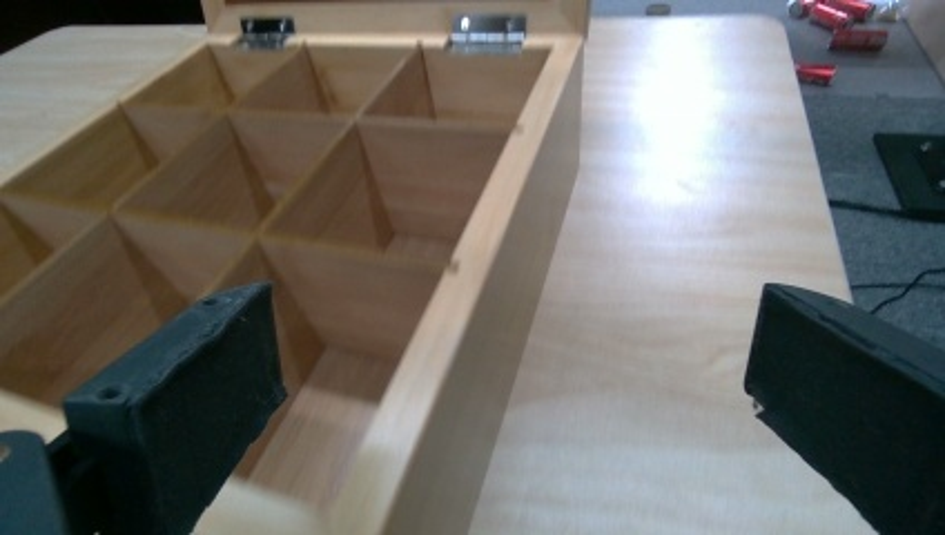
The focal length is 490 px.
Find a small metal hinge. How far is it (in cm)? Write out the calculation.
Pixel: (486, 34)
Edge pixels: (451, 33), (524, 33)
Size in the image = 524 - 451 = 73 px
Actual size ~ 3.7 cm
Depth = focal length * actual size / size in the image = 490 * 3.7 / 73 = 24.8 cm
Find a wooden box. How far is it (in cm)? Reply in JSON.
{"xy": [346, 166], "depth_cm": 19.9}
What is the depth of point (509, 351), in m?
0.176
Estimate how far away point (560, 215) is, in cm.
24.0
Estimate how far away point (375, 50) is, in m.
0.251
